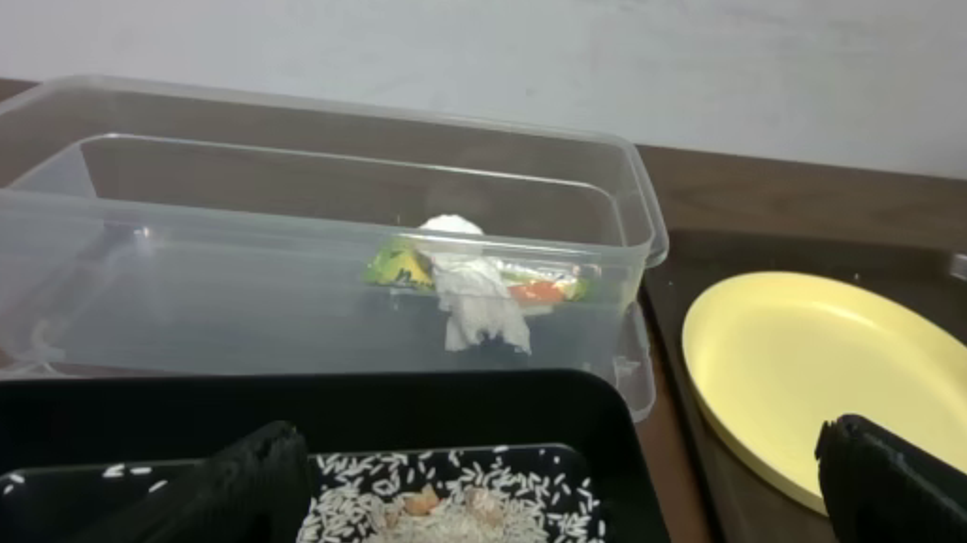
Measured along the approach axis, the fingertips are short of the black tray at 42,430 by 108 millimeters.
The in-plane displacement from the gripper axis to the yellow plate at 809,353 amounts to 150 millimeters right and 154 millimeters down.
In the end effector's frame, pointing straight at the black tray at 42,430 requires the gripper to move down.
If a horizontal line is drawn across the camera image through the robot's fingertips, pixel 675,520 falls below it.
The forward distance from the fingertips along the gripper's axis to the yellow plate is 228 millimeters.
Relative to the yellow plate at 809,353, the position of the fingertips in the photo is lower.
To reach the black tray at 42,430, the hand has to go left.
